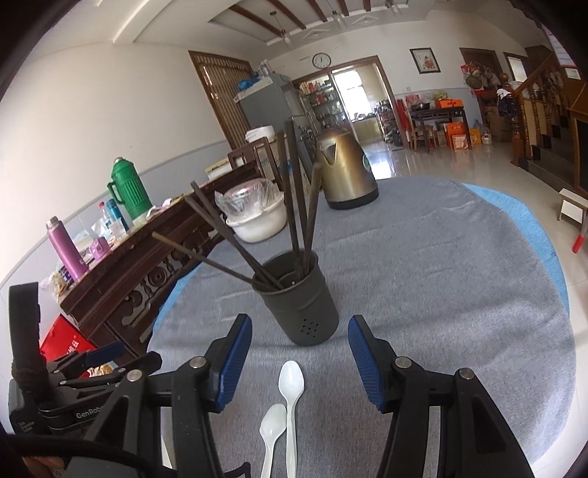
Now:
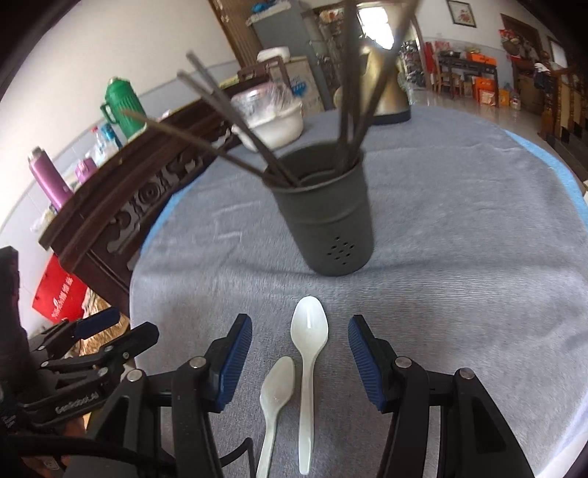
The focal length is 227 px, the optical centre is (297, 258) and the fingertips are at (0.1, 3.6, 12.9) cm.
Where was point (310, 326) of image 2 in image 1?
[291, 381]
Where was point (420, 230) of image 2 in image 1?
[375, 303]
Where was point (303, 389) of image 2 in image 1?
[287, 425]
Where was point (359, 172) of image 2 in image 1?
[316, 273]
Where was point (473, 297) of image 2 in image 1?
[415, 347]
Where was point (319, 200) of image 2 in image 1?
[290, 297]
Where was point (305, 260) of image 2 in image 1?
[287, 336]
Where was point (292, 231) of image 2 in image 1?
[275, 317]
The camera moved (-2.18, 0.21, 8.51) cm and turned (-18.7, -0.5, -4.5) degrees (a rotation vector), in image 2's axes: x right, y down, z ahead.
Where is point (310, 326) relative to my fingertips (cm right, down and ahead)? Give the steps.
Same point in image 1: (291, 381)
Lens distortion: too large to triangulate
Depth by eye: about 17.6 cm
Right of the camera = (x - centre x) * depth / focal length = (310 - 297) * 17.6 / 227 = 1.0 cm
Down from the camera = (y - centre y) * depth / focal length = (326 - 258) * 17.6 / 227 = 5.3 cm
Offset = (right, down, depth) - fingertips = (1.0, 5.3, 17.6) - (0.1, 3.6, 12.9) = (0.9, 1.7, 4.7) cm
Is that point where the fingertips would close? no
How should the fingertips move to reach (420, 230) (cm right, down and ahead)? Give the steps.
Same point in image 1: (375, 303)
Lens distortion: too large to triangulate
Depth by eye: about 21.1 cm
Right of the camera: about 12.9 cm
Down from the camera: about -2.9 cm
Offset = (right, down, depth) - fingertips = (12.9, -2.9, 21.1) - (0.1, 3.6, 12.9) = (12.8, -6.5, 8.2) cm
Is that point where the fingertips would close? no
